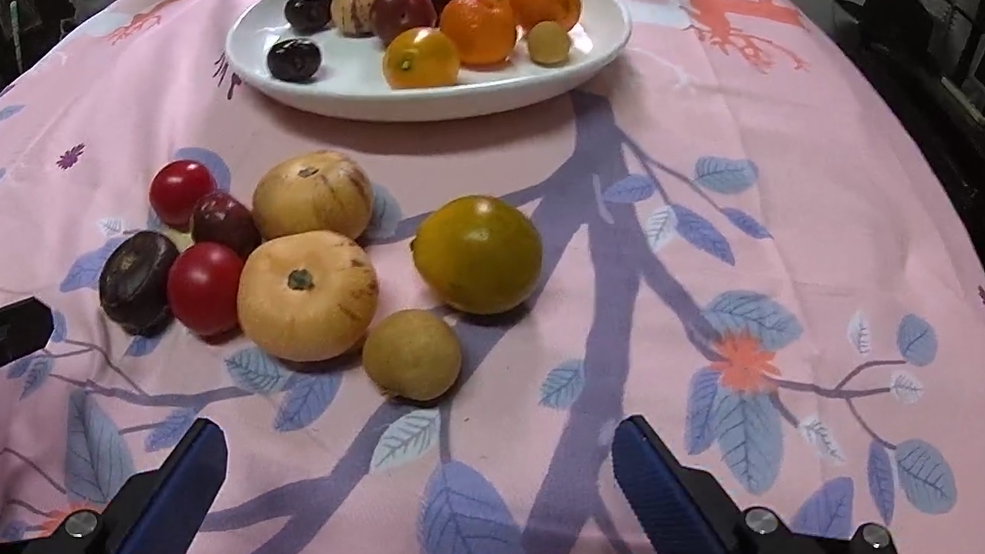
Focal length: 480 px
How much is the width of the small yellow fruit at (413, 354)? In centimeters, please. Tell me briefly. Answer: It's about 2.8 cm across.
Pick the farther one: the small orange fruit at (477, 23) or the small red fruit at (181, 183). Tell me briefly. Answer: Looks like the small orange fruit.
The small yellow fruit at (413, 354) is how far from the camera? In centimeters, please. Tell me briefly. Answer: The camera is 13.2 cm from the small yellow fruit at (413, 354).
